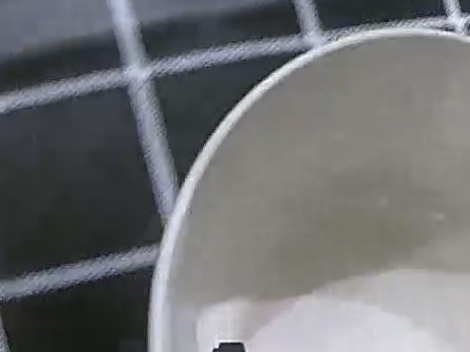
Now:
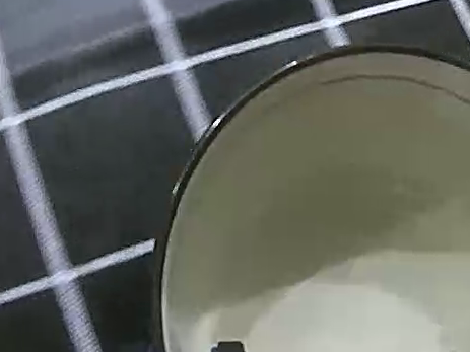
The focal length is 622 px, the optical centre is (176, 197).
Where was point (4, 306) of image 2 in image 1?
[112, 271]
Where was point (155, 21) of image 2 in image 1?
out of view
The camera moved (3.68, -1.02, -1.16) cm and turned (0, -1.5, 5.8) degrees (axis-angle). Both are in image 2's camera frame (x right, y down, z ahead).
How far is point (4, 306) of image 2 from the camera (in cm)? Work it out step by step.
Match in image 1: (112, 271)
Lens distortion: too large to triangulate
Depth ≈ 16.2 cm
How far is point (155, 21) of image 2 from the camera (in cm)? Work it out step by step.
Match in image 1: out of view, so can't triangulate
Depth ≈ 18.1 cm
